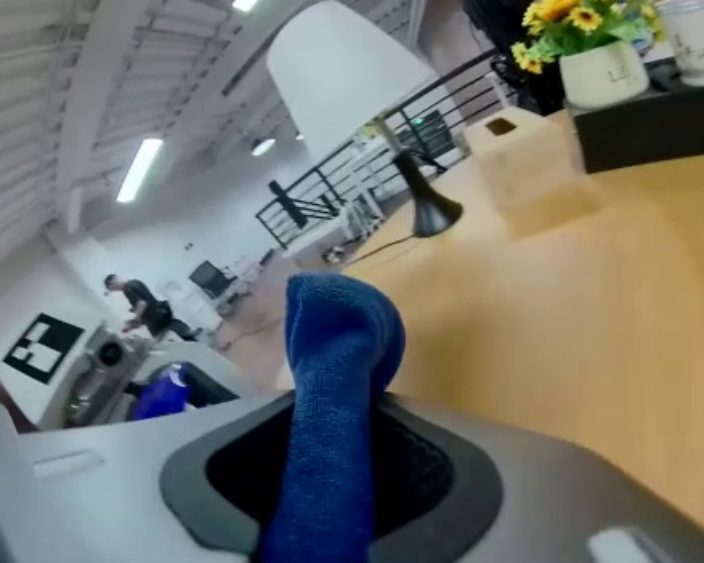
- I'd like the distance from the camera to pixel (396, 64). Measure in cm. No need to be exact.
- I'd estimate 22 centimeters.
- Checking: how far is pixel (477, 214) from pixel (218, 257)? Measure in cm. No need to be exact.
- It's about 443 centimeters.
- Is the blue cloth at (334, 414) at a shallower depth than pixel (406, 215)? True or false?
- true
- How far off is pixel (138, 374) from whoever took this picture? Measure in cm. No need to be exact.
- Depth: 13 centimeters.
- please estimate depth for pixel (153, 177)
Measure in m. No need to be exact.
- It's 3.30 meters away.
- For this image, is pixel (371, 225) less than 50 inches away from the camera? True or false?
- false
